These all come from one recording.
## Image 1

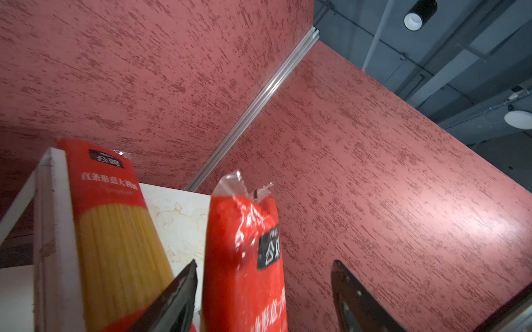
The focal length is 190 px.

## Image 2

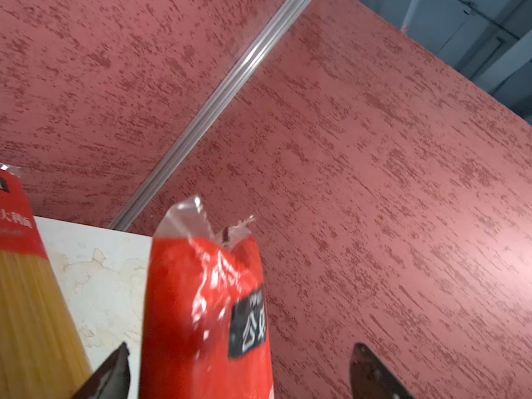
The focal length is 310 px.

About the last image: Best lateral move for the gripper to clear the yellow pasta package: right.
